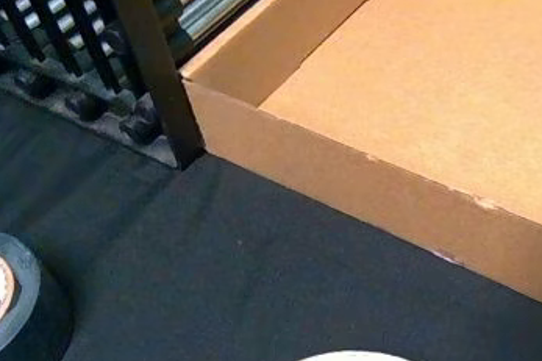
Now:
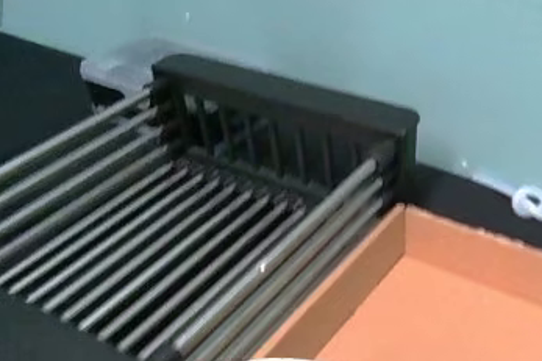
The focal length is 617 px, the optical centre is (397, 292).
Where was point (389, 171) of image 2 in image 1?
out of view
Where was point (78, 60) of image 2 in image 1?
out of view
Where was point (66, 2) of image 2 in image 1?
out of view
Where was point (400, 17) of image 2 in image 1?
out of view
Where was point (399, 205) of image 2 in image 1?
out of view
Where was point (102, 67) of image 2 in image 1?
out of view
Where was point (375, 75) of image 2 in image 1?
out of view
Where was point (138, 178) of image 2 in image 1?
out of view
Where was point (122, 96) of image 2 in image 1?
out of view
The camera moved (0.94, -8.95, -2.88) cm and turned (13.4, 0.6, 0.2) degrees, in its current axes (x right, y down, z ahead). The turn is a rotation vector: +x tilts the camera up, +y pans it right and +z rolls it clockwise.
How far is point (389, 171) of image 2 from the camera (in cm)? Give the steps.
Same point in image 1: out of view, so can't triangulate
Estimated depth ≈ 37.8 cm
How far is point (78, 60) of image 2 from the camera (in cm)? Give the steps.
Same point in image 1: out of view, so can't triangulate
Estimated depth ≈ 68.3 cm
